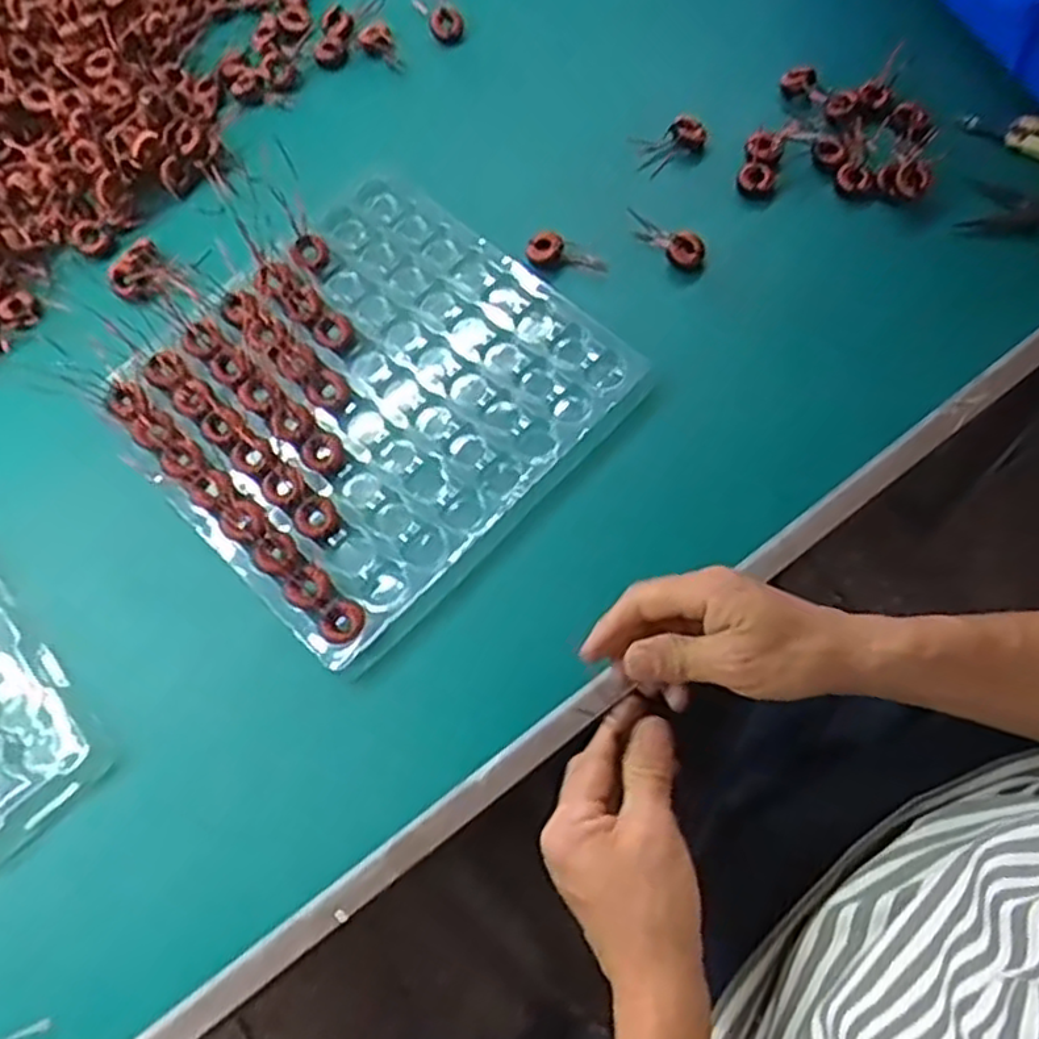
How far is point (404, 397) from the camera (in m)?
0.565
